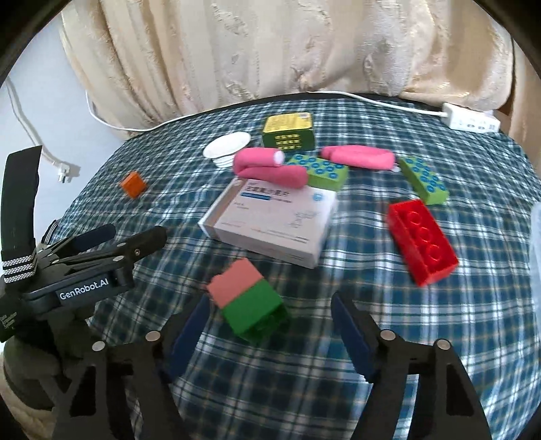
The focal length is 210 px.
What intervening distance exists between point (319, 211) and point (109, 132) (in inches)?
29.85

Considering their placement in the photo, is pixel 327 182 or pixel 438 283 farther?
pixel 327 182

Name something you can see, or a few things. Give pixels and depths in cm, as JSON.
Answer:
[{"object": "white medicine box", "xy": [271, 225], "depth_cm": 15.4}, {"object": "pink roll", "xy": [267, 171], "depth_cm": 17.4}, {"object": "pink-and-green block", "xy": [249, 300], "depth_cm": 10.9}, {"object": "red brick", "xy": [421, 242], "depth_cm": 11.8}]

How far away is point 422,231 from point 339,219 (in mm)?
71

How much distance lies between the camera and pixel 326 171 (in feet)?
0.619

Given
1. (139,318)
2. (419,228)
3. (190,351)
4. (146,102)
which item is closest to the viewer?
(190,351)

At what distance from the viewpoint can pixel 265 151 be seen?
161 mm

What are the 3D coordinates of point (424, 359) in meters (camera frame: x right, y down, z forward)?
(0.059, 0.047, 0.055)

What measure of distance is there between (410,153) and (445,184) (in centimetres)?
6.5

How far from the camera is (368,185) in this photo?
18.5 centimetres

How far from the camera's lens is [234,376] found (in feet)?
0.365

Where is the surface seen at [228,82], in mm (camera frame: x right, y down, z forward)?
(-106, -376, 393)

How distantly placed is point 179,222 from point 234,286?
132 mm

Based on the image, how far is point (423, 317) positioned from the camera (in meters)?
0.107

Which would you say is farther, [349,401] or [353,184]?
[353,184]

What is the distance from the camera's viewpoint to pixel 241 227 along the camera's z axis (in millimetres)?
158

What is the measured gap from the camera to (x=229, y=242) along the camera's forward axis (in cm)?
17.2

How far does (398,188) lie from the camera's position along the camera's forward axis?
175mm
